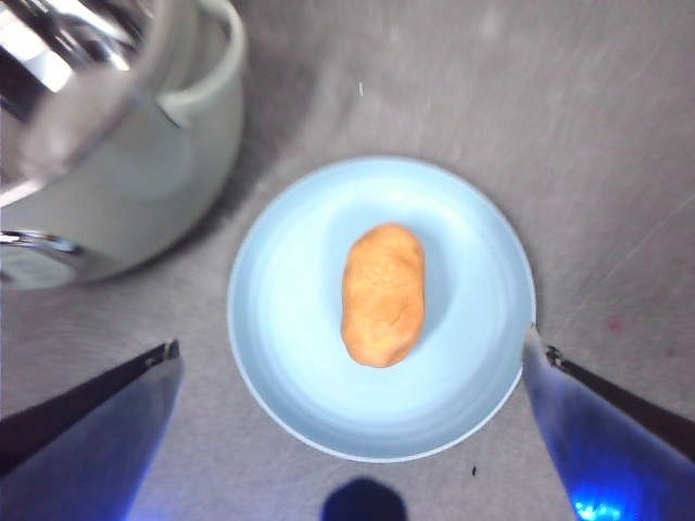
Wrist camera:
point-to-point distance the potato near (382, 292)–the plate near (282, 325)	89 mm
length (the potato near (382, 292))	89 mm
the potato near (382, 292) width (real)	49 mm
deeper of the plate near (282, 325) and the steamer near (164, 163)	the plate
